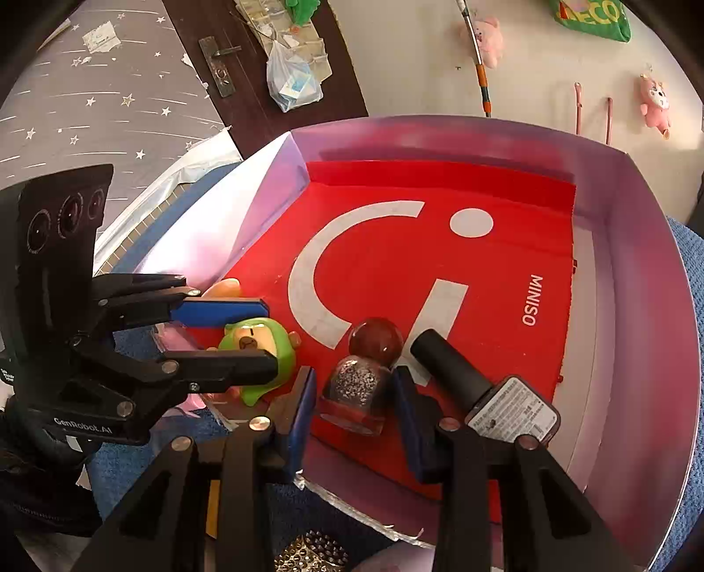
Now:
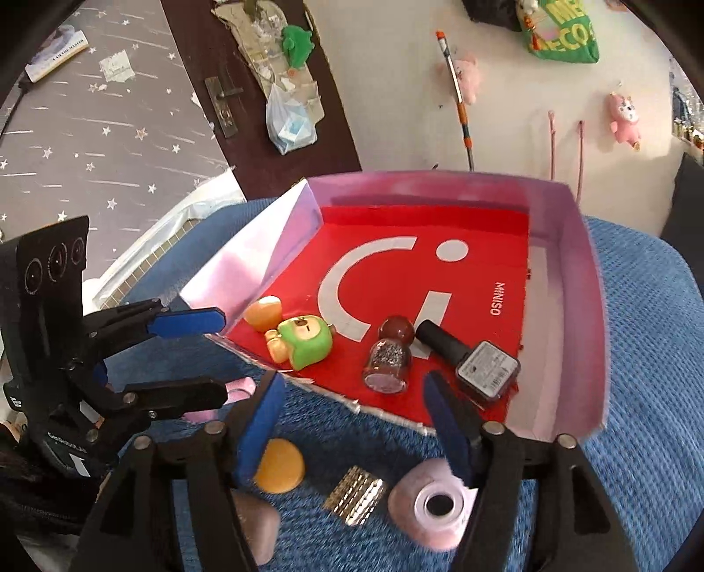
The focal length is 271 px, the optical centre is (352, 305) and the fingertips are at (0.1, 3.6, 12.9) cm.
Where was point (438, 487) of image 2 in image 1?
out of view
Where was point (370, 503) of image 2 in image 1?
out of view
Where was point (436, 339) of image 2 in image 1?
[442, 362]
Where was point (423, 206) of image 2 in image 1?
[436, 162]
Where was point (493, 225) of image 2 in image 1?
[527, 193]
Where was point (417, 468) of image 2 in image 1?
[381, 556]
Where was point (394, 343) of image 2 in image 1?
[366, 366]
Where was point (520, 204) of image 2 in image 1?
[562, 169]
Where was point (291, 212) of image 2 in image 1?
[268, 170]
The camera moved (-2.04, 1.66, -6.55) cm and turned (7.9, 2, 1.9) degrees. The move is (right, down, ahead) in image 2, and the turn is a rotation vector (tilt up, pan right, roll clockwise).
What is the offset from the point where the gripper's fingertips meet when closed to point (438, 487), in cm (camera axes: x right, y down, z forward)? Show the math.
In image 1: out of view, so can't triangulate
Depth ≈ 10.6 cm
Right of the camera ≈ 4.2 cm
Down from the camera ≈ 9.0 cm
Offset = (right, down, depth) − fingertips = (4.2, 9.0, 10.6) − (0.1, 3.6, 12.9) = (4.1, 5.4, -2.3) cm
Between the fingers? no
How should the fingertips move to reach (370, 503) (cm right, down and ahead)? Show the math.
In image 1: out of view, so can't triangulate
Depth ≈ 11.4 cm
Right of the camera ≈ 0.9 cm
Down from the camera ≈ 10.4 cm
Offset = (right, down, depth) − fingertips = (0.9, 10.4, 11.4) − (0.1, 3.6, 12.9) = (0.8, 6.8, -1.5) cm
Between the fingers? no
